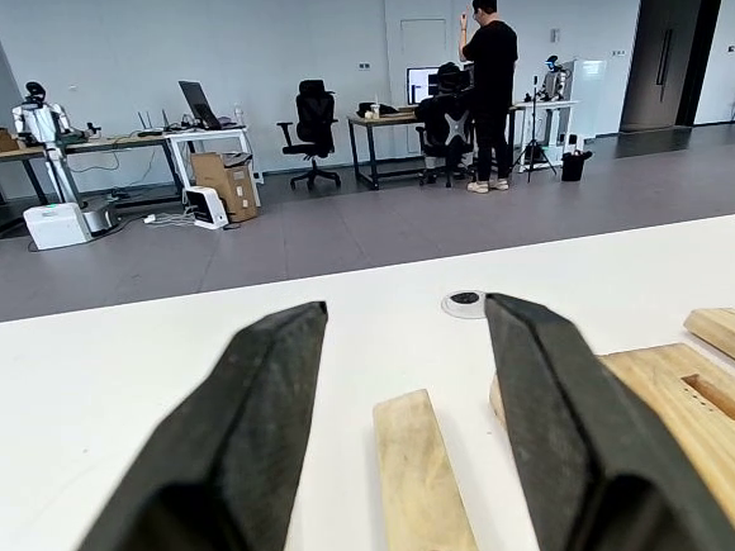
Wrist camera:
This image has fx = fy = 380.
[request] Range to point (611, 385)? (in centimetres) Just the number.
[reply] 5.8
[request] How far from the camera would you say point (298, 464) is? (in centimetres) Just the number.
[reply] 7.7
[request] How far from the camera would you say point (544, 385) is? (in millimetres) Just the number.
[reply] 63
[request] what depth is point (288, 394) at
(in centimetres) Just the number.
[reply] 7.4
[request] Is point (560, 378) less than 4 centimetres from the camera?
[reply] nope
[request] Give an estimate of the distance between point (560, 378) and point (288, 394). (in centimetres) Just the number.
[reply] 4.9
